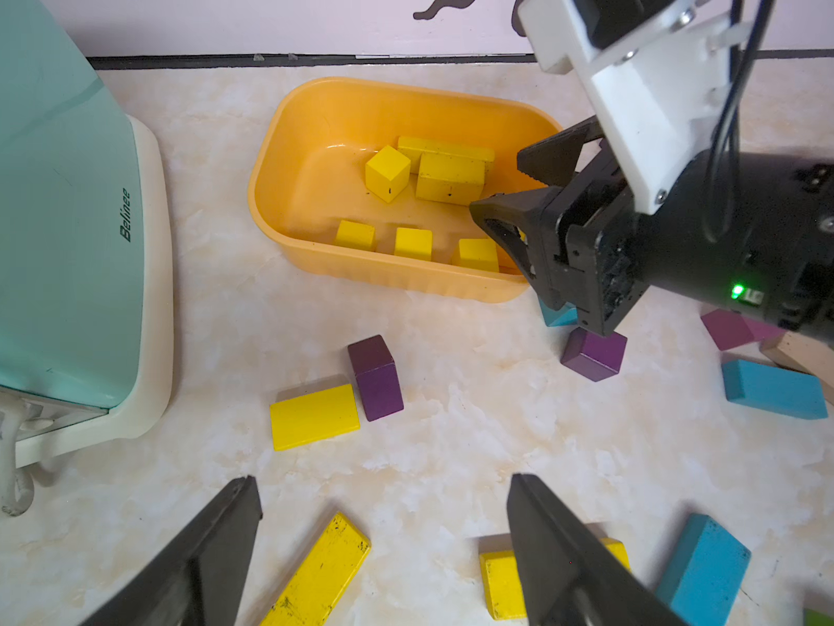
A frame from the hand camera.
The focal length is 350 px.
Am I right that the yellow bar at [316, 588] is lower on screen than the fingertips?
yes
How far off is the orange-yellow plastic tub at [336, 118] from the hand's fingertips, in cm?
31.7 cm
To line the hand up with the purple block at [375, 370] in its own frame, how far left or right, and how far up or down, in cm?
left 0.4 cm; down 6.4 cm
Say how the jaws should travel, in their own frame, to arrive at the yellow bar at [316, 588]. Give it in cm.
left 3.9 cm; down 15.1 cm; forward 5.2 cm
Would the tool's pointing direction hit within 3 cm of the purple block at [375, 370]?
no
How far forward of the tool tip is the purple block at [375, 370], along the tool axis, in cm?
13.6 cm
